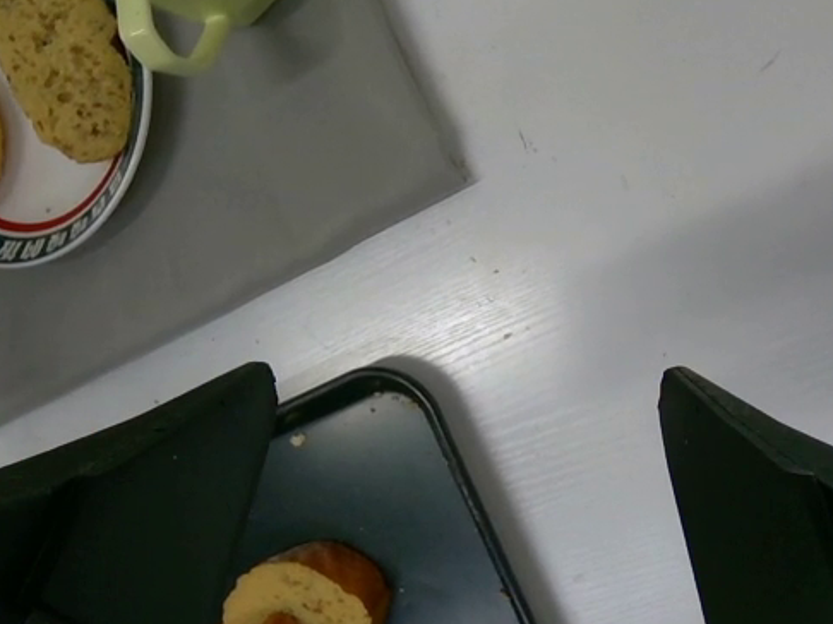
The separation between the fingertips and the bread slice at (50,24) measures 14.0in.
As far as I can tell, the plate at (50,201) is 15.8in from the camera.
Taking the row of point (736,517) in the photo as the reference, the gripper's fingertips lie above it.
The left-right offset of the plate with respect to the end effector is 10.2in to the left.
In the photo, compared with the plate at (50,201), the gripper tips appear lower.
